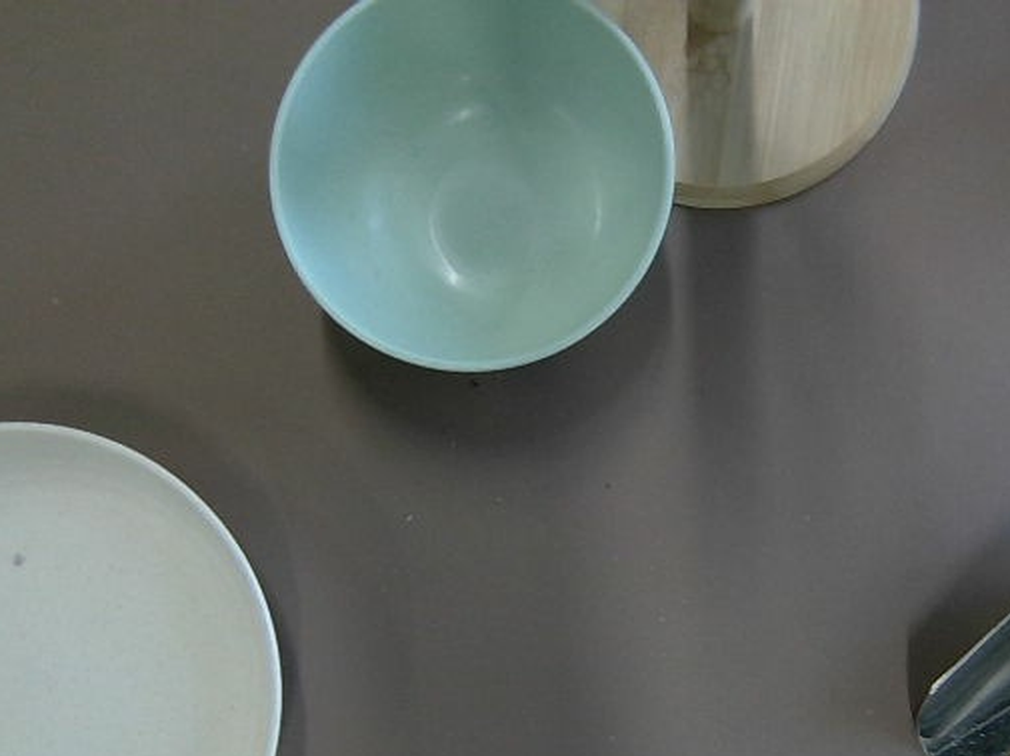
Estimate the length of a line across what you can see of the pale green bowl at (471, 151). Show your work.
True span ≈ 13.3 cm
Edge pixels: (271, 185), (673, 185)
Span in pixels = 673 - 271 = 402 px
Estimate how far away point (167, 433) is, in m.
0.37
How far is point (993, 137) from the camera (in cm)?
35.7
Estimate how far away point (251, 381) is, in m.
0.36
